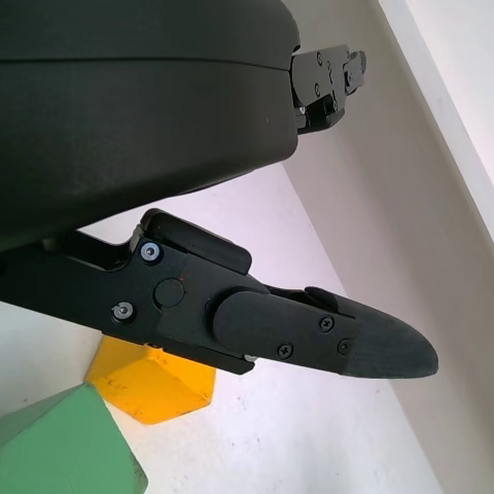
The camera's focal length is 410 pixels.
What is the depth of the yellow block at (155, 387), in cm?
20.7
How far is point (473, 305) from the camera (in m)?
0.581
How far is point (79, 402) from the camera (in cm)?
13.7
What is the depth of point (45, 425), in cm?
12.5
